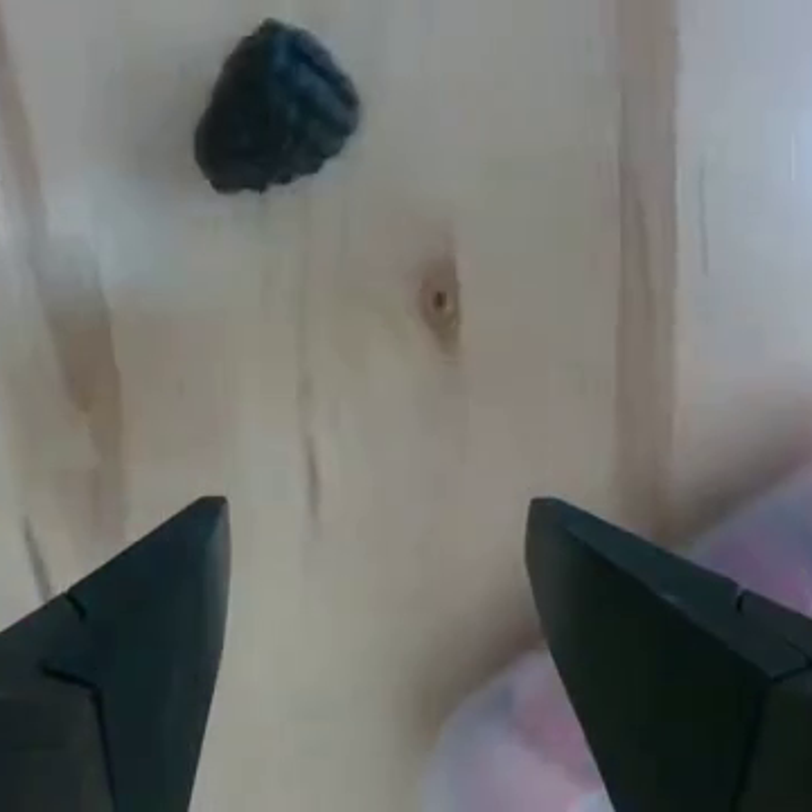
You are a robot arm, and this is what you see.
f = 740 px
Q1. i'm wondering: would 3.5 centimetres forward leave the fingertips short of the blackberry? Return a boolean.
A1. False

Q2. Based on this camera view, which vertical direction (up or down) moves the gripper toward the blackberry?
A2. up

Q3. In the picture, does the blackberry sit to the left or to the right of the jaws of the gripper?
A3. left

